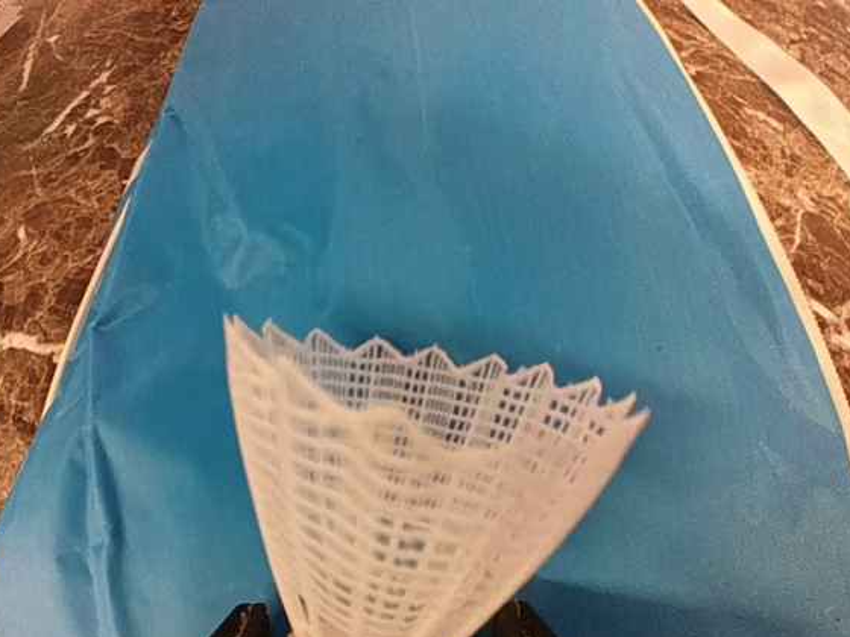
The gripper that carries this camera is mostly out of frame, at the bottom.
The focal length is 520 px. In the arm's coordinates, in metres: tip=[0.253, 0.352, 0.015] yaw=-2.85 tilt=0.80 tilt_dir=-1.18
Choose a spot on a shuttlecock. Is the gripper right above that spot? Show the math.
Shuttlecock: at (418, 481)
Where the gripper would land: (380, 629)
Offset right in the image ≈ 0.009 m
Offset up in the image ≈ 0.026 m
Image right, in the arm's axes = (cos(yaw), sin(yaw)) = (cos(-2.85), sin(-2.85)) = (-0.958, -0.287)
Image up, in the arm's axes = (-sin(yaw), cos(yaw)) = (0.287, -0.958)
Move = offset right × image right + offset up × image up = 0.009 × (-0.958, -0.287) + 0.026 × (0.287, -0.958) = (-0.001, -0.027) m
Target = tip + move = (0.253, 0.352) + (-0.001, -0.027) = (0.252, 0.325) m
Length of the move = √((-0.001)² + (-0.027)²) = 0.027 m
Lined up (within 0.02 m)? 0.027 ≥ 0.02, so no
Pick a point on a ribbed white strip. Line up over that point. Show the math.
Ribbed white strip: at (738, 38)
Where the gripper would land: (380, 629)
Offset right in the image ≈ 0.142 m
Offset up in the image ≈ 0.186 m
Image right, in the arm's axes = (cos(yaw), sin(yaw)) = (cos(-2.85), sin(-2.85)) = (-0.958, -0.287)
Image up, in the arm's axes = (-sin(yaw), cos(yaw)) = (0.287, -0.958)
Move = offset right × image right + offset up × image up = 0.142 × (-0.958, -0.287) + 0.186 × (0.287, -0.958) = (-0.083, -0.219) m
Target = tip + move = (0.253, 0.352) + (-0.083, -0.219) = (0.170, 0.133) m
Length of the move = √((-0.083)² + (-0.219)²) = 0.234 m
Lined up before the move (within 0.02 m)? 0.234 ≥ 0.02, so no
